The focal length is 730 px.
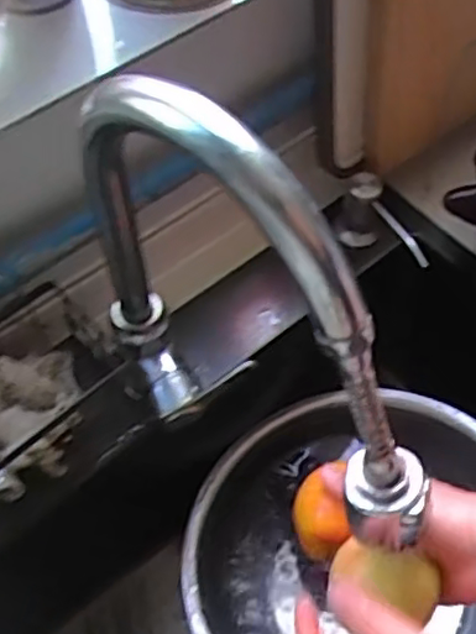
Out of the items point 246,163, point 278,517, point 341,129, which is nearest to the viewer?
point 246,163

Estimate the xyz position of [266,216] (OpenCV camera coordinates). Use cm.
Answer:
(1.1, -3.8, 28.4)

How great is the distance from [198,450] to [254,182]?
45.3cm

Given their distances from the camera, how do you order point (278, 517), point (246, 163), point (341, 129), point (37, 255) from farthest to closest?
point (278, 517)
point (341, 129)
point (37, 255)
point (246, 163)

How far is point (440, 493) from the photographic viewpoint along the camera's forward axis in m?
0.439

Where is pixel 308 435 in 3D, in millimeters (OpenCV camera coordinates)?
(68, 114, 694)

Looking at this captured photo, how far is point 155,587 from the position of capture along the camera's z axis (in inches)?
26.87

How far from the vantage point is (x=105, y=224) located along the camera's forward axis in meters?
0.410

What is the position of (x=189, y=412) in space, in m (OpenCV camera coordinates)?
(-0.033, 0.066, 0.504)

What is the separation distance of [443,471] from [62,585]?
0.368 metres

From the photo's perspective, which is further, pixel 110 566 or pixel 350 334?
pixel 110 566

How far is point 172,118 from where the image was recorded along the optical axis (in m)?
0.294

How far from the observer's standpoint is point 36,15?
0.496 metres

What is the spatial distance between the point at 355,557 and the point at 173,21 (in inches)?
14.40

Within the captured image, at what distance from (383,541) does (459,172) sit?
0.370 m

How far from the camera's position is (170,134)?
0.296m

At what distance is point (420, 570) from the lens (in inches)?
16.81

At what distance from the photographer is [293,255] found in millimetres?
286

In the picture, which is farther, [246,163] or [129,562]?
[129,562]

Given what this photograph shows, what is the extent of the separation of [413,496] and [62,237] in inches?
11.05

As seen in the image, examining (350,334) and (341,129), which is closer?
(350,334)

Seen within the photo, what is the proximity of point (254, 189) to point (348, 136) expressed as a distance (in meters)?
0.356

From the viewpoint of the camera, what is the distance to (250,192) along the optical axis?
284 mm
